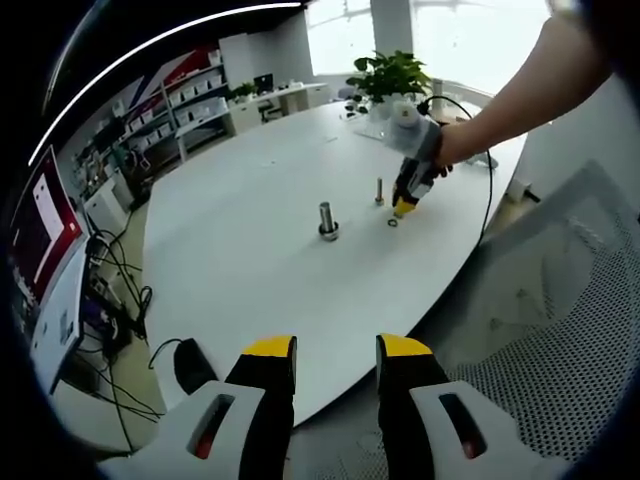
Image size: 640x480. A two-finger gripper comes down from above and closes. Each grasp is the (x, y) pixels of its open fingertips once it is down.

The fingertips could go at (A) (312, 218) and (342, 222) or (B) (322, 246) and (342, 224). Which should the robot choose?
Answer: A

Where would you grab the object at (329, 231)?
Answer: [[309, 219], [345, 222]]

